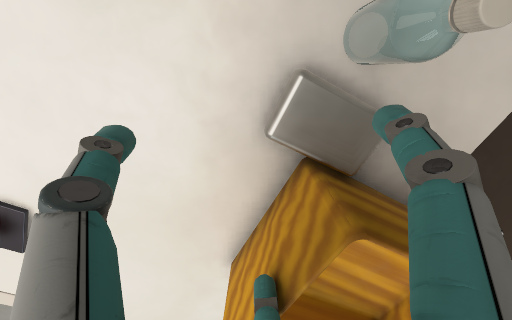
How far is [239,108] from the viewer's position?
26.4 centimetres

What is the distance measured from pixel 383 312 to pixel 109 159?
0.569 meters

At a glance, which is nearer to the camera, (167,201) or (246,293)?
(246,293)

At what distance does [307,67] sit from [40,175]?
0.401m

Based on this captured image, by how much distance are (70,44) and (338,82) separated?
314 millimetres

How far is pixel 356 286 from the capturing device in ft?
1.300

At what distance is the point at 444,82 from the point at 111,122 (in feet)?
1.402

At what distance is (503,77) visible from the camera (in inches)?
10.03

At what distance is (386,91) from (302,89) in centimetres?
11.8

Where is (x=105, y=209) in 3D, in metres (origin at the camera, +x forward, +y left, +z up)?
(0.082, 0.060, -0.020)

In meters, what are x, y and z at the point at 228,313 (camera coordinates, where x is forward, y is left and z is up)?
(0.279, 0.038, -0.209)

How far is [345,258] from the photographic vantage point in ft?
1.196

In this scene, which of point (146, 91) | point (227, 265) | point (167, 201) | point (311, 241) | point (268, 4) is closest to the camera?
point (311, 241)

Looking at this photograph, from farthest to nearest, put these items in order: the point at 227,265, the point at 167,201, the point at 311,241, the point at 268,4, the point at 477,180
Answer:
the point at 227,265, the point at 167,201, the point at 268,4, the point at 311,241, the point at 477,180

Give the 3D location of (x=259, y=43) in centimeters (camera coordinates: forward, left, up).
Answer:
(23.5, -0.4, 13.3)

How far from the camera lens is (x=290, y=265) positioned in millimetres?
196

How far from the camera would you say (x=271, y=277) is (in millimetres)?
205

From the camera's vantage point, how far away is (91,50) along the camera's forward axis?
23.4 centimetres

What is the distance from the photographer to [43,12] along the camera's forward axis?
0.718 feet

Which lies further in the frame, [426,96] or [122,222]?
[122,222]

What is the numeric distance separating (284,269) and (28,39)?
0.373 m

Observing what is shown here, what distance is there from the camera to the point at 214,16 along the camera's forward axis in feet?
0.733

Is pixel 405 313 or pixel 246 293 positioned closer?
pixel 246 293
